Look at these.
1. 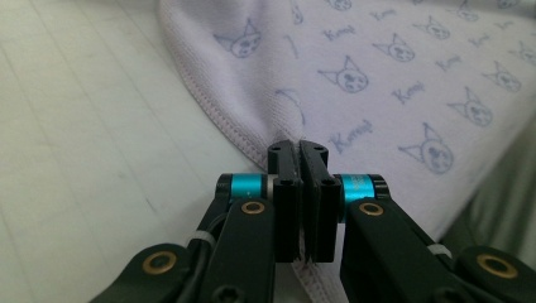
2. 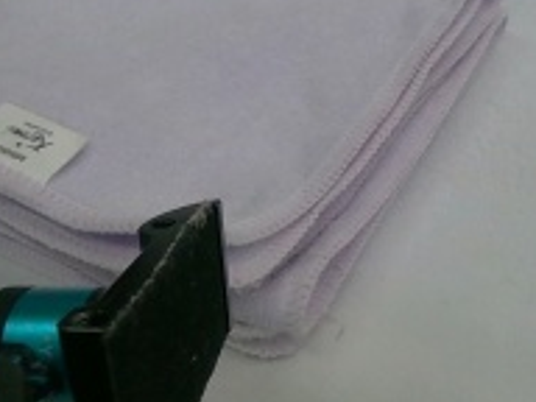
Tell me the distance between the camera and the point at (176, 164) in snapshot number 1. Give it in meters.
0.111 m

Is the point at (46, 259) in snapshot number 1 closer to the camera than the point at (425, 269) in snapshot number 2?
Yes

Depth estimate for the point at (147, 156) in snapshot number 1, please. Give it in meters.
0.111 m

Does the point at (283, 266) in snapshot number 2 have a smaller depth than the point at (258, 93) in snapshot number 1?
No

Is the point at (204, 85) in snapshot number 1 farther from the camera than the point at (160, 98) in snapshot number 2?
No

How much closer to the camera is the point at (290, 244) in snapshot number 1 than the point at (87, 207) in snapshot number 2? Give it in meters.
0.092 m

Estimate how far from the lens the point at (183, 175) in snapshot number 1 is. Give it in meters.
0.109 m

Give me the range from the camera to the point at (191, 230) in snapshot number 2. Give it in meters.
0.095 m

